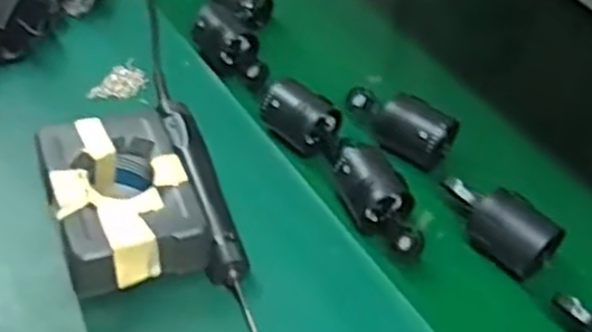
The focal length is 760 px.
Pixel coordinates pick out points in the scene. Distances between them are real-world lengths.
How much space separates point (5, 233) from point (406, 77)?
71.9 cm

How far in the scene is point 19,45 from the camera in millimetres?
837

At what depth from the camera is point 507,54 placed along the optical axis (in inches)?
52.39

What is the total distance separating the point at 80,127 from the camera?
65.9 cm

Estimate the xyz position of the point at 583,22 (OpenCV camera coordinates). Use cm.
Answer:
(41.5, -20.6, 115.7)

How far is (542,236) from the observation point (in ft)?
2.18

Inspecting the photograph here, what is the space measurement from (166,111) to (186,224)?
17.1cm

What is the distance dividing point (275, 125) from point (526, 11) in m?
0.67

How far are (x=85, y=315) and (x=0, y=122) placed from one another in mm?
277

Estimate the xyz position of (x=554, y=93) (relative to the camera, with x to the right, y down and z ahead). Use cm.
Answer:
(40.6, -11.3, 124.9)

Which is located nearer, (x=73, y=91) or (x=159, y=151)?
(x=159, y=151)

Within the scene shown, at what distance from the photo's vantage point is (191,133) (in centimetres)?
71.5

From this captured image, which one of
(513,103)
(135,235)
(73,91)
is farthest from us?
(513,103)

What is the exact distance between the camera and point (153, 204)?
60.2 centimetres

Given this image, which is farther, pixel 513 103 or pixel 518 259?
pixel 513 103

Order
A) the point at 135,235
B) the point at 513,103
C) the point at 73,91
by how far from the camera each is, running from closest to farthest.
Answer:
the point at 135,235
the point at 73,91
the point at 513,103

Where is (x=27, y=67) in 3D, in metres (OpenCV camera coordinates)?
(-0.298, -0.109, 0.828)

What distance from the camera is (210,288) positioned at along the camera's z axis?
2.032 feet

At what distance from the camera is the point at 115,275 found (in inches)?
22.71

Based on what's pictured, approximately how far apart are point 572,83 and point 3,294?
0.93m

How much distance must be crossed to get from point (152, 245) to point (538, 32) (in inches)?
34.68

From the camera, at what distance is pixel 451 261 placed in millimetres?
704

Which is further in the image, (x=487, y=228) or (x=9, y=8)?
(x=9, y=8)
